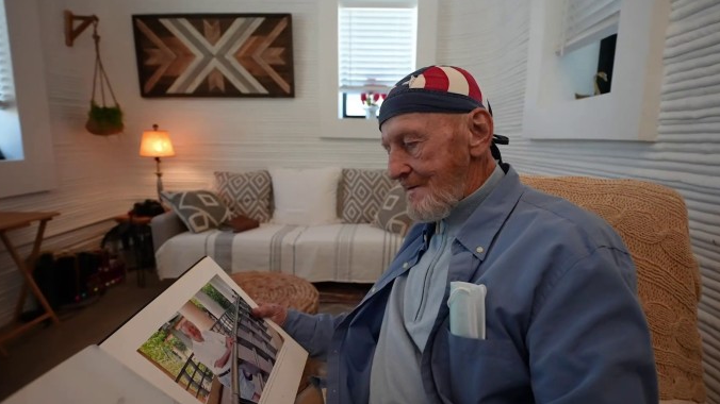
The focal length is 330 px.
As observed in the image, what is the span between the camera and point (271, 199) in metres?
2.99

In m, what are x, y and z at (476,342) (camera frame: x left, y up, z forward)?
(-0.20, -0.24, 0.56)

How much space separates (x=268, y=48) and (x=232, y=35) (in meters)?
0.32

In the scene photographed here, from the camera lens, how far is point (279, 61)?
9.70 ft

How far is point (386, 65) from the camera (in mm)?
2951

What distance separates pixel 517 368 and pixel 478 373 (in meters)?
0.06

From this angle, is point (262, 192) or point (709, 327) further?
point (262, 192)

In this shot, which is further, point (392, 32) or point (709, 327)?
point (392, 32)

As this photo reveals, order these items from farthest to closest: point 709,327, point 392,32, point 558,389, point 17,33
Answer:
point 392,32, point 17,33, point 709,327, point 558,389

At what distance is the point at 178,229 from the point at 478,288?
2.50 metres

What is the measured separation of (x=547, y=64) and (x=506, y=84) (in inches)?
24.2

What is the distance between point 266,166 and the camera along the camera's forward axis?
3.19 m

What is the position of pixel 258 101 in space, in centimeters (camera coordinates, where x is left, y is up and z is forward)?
(91, 91, 308)

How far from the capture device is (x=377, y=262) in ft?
7.62

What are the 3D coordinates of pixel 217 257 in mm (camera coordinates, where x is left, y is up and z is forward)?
(972, -387, 2348)

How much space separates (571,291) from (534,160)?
65.6 inches

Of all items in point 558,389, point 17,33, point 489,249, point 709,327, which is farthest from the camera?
point 17,33

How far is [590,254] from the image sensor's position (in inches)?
20.0

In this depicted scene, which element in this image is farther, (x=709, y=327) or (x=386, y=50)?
(x=386, y=50)

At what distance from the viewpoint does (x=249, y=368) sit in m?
0.68

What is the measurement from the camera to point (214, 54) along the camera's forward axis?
2.97m

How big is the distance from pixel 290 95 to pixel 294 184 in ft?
2.68

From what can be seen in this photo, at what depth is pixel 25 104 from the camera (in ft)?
7.43
